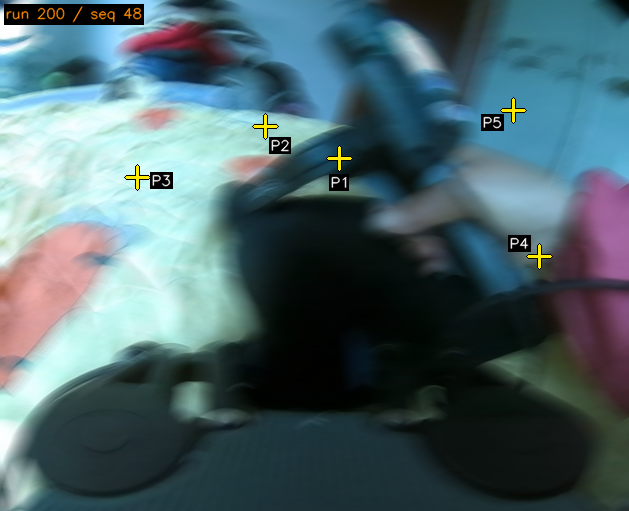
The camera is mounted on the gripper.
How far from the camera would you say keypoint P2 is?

523mm

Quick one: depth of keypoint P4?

127mm

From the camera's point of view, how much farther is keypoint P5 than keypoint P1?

782mm

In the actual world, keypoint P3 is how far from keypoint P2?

325mm

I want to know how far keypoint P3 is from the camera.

267mm

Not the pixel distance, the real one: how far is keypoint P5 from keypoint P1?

1323mm

